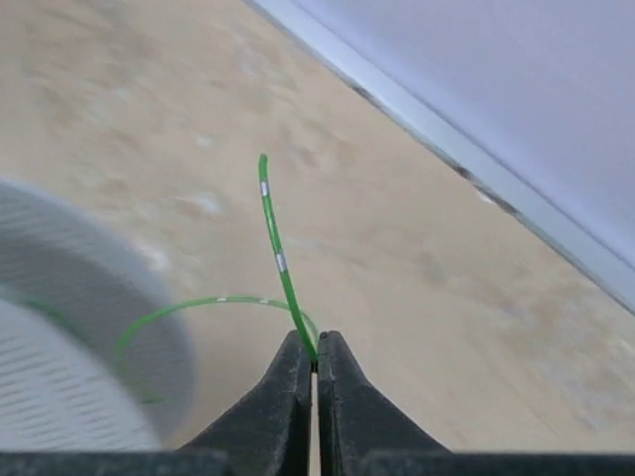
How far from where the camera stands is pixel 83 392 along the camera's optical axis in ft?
0.725

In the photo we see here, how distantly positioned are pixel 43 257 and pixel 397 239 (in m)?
0.233

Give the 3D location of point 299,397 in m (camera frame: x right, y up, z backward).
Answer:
(-0.003, -0.026, -0.099)

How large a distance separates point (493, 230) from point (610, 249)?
0.086 metres

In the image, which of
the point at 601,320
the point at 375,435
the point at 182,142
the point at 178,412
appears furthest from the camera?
the point at 182,142

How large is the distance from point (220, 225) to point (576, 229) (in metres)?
0.250

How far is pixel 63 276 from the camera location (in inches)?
10.81

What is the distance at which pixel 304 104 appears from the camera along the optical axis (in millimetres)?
462

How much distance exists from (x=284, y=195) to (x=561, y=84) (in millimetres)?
191

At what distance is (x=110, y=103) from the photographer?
45.6cm

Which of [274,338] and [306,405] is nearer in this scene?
[306,405]

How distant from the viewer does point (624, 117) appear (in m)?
0.364

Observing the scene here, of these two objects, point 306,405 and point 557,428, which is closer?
point 306,405

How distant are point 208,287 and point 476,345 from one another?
180mm

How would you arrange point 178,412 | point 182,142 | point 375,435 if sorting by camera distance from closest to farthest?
point 375,435 → point 178,412 → point 182,142

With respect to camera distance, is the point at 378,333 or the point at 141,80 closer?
the point at 378,333

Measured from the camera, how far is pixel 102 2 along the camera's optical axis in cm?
49.0

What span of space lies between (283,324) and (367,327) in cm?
5.4

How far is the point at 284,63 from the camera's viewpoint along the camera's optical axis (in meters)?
0.476

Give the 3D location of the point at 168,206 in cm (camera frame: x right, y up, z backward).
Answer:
(-10.2, 2.1, -42.7)

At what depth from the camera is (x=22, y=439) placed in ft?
0.778

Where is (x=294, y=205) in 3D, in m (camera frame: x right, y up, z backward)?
(-0.016, 0.022, -0.431)

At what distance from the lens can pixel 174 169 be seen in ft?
1.434
